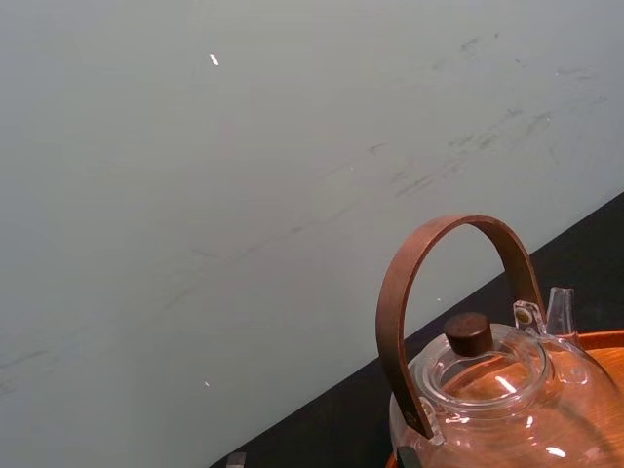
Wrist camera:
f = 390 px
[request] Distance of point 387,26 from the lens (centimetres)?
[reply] around 39.8 cm
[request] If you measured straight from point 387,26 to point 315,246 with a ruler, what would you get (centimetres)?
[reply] around 24.0 cm
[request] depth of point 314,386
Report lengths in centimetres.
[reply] around 43.7 cm
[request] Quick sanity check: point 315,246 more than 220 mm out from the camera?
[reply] yes
